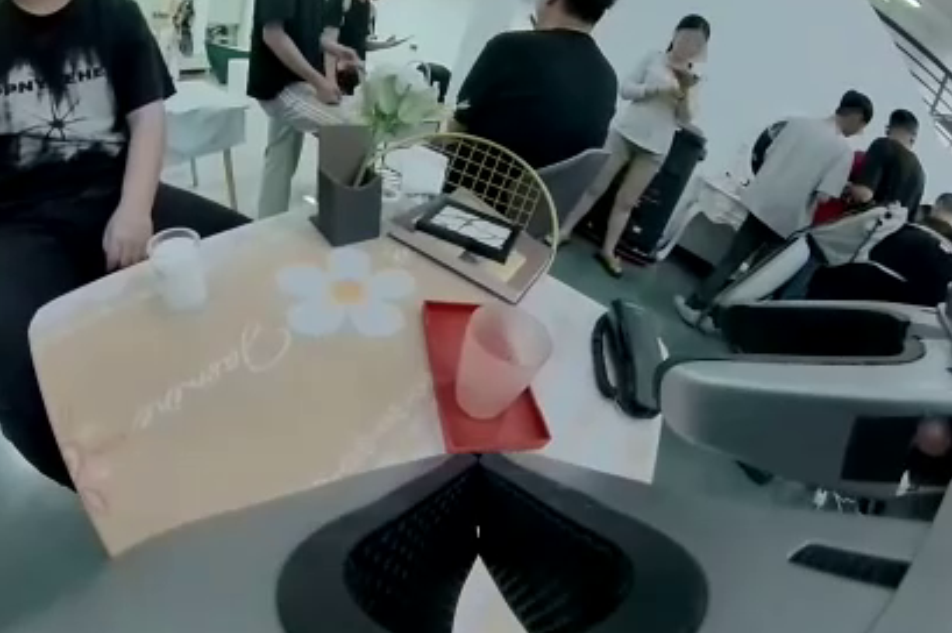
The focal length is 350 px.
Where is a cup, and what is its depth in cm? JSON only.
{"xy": [508, 345], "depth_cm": 32.3}
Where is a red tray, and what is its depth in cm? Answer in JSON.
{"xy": [520, 429], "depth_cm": 32.6}
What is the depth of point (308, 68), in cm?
123.1
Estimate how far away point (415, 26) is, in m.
4.294
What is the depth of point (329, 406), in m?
0.293
